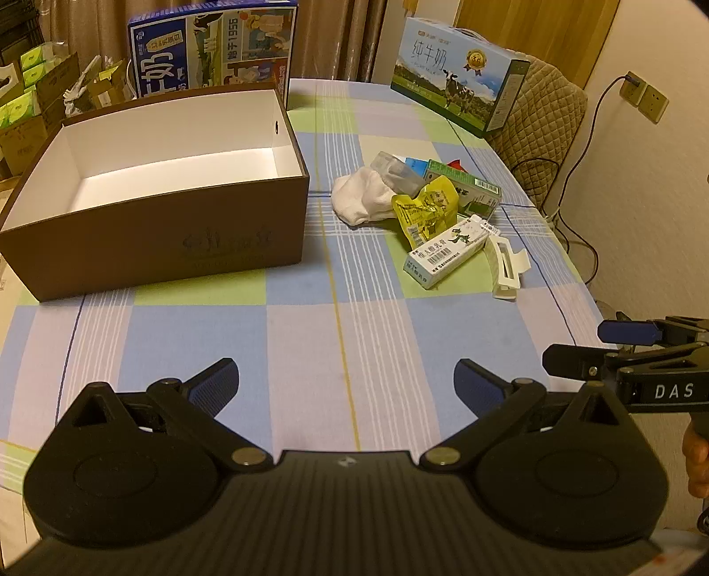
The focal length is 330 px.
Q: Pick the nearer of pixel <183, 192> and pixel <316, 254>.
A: Pixel <183, 192> is nearer the lens.
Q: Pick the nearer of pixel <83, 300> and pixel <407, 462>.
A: Pixel <407, 462> is nearer the lens.
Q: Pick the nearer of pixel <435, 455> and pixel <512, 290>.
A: Pixel <435, 455> is nearer the lens.
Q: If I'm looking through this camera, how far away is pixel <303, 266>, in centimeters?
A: I'd estimate 36.7 centimetres.
